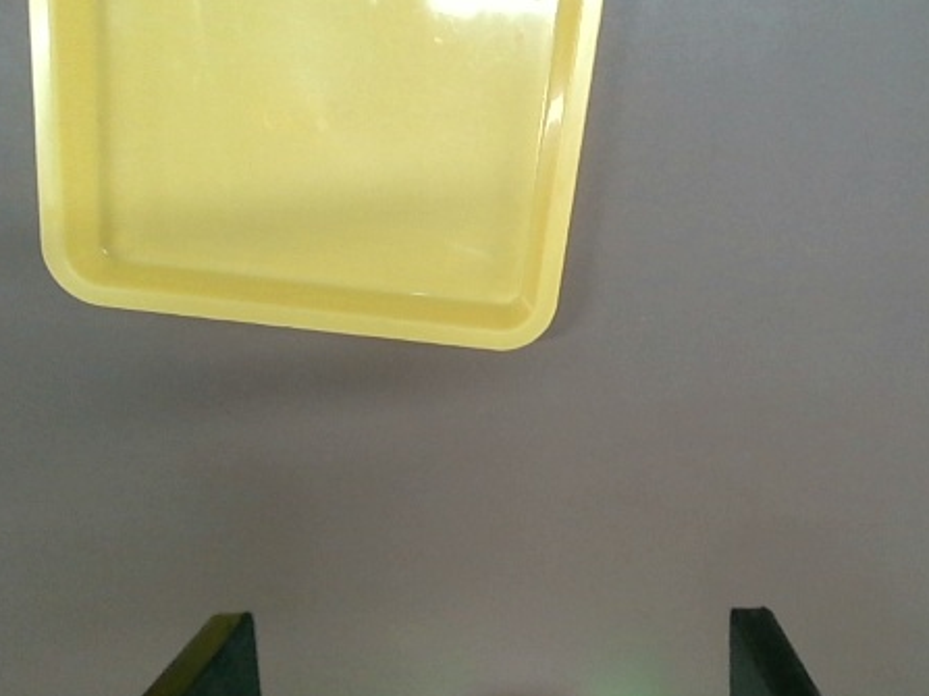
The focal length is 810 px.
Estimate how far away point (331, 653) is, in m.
0.648
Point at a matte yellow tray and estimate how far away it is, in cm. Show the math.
Location: (314, 98)
Edges: (34, 70), (578, 151)
Span in pixels = sqrt((578 - 34)^2 + (151 - 70)^2) = 550 px
Actual span ≈ 33.1 cm
Depth = focal length * actual span / span in pixels = 810 * 33.1 / 550 = 48.7 cm
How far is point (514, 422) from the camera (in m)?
0.595
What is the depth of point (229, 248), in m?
0.546
